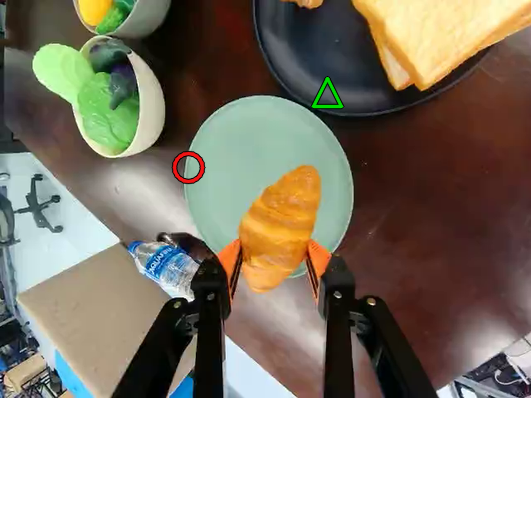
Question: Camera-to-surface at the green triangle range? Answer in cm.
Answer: 22.7

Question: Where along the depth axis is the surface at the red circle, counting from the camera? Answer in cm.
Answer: 31.6

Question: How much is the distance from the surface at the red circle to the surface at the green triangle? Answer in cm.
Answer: 22.7

